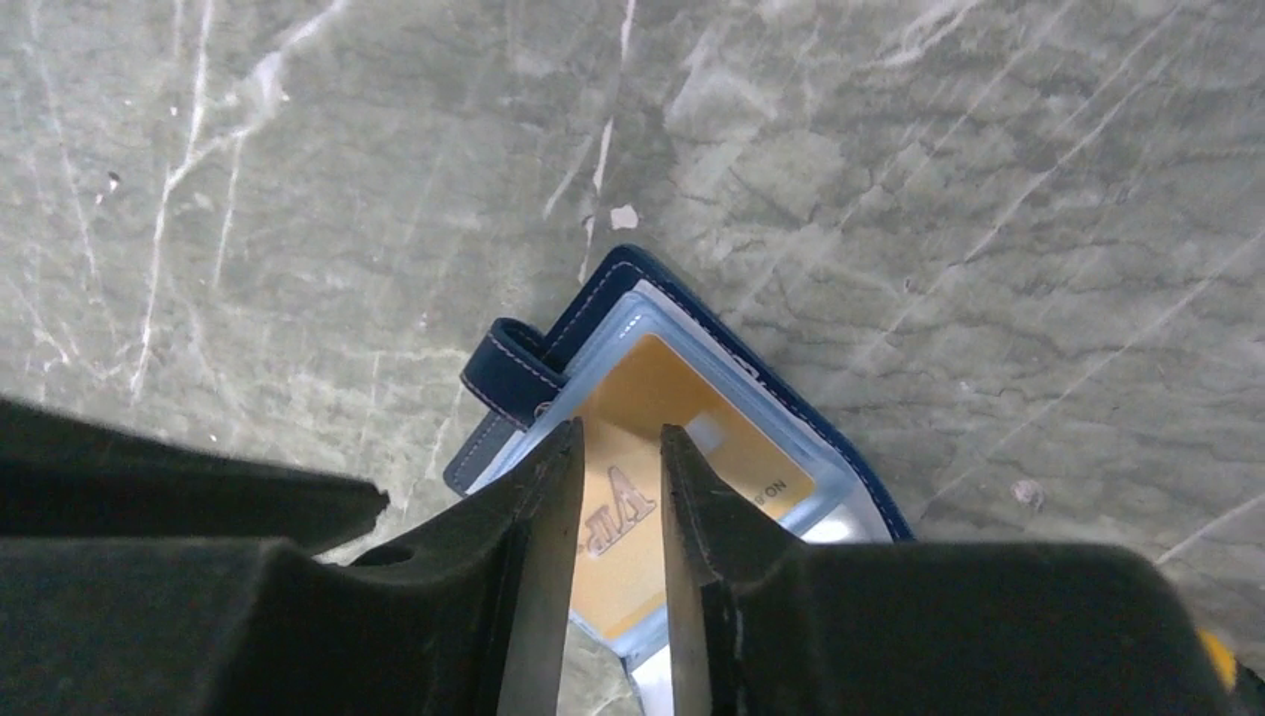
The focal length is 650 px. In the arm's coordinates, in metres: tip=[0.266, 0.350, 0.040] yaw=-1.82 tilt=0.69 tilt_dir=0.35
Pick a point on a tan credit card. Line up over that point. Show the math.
Tan credit card: pixel (652, 391)
Spot straight below the gripper: (638, 420)
Gap right in the image ~ 0.003 m
Gap up in the image ~ 0.008 m
Image right, in the arm's axes = (cos(yaw), sin(yaw)) = (cos(-1.82), sin(-1.82)) = (-0.247, -0.969)
Image up, in the arm's axes = (-sin(yaw), cos(yaw)) = (0.969, -0.247)
Move = gap right * image right + gap up * image up = 0.003 * (-0.247, -0.969) + 0.008 * (0.969, -0.247) = (0.007, -0.005) m
Goal = tip + move = (0.266, 0.350) + (0.007, -0.005) = (0.273, 0.345) m
Length of the move = sqrt(0.007**2 + (-0.005)**2) = 0.009 m
Lined up already (within 0.02 m)? 0.009 < 0.02, so yes
